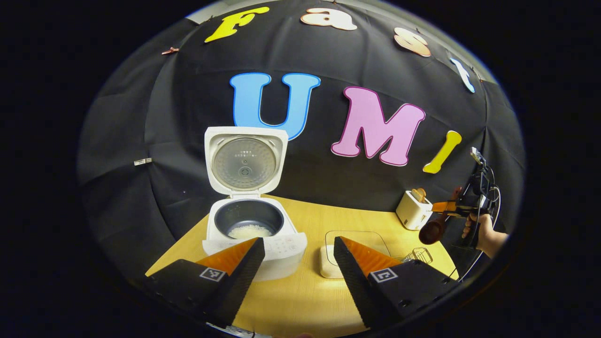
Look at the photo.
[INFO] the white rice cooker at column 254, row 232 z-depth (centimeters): 46.7
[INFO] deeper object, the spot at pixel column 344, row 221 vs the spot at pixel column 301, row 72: spot at pixel column 344, row 221
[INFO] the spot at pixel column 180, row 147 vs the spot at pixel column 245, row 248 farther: spot at pixel column 180, row 147
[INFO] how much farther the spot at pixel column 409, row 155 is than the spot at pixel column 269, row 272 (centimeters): 23.9
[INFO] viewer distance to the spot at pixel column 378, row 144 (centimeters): 51.5
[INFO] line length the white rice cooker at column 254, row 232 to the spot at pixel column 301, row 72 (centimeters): 64.6
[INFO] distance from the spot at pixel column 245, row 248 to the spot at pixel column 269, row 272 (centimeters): 24.6
